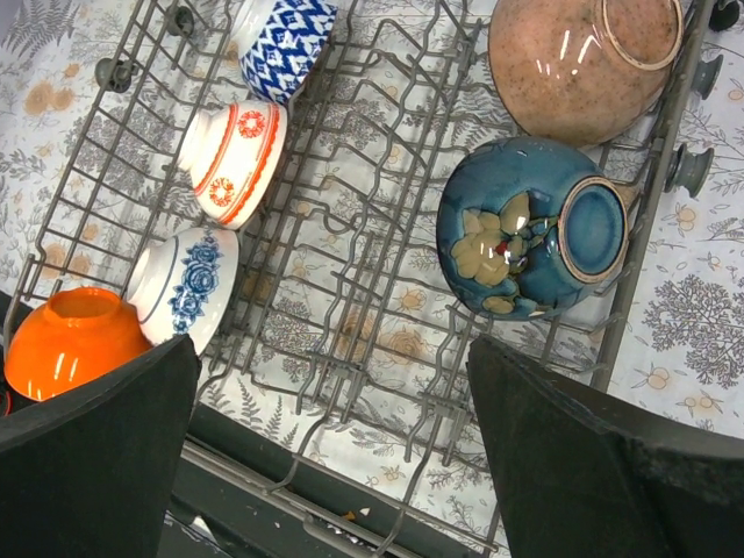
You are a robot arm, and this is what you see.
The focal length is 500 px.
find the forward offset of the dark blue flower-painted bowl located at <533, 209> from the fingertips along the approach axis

0.127 metres ahead.

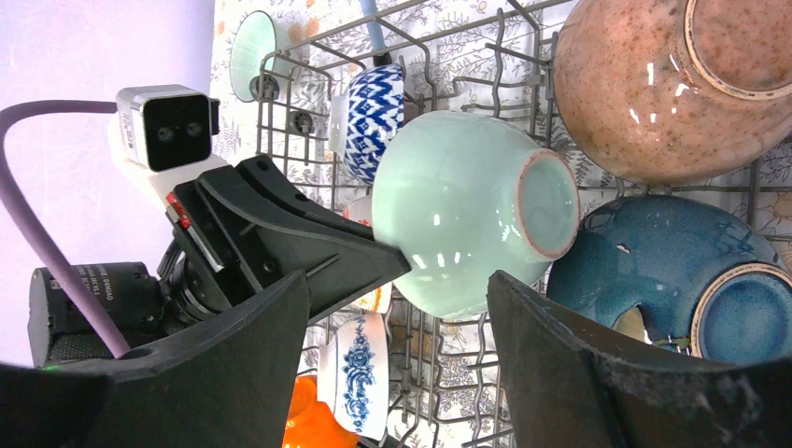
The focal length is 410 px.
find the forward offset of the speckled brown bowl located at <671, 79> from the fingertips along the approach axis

0.085 metres ahead.

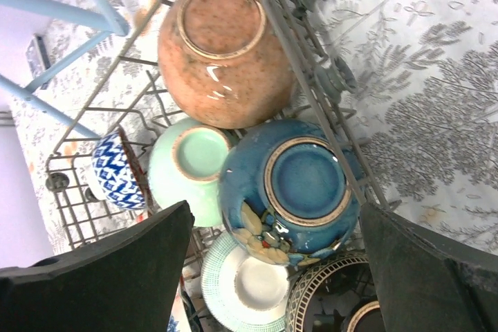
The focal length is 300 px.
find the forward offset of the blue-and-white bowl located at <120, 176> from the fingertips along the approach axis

0.127 metres ahead.

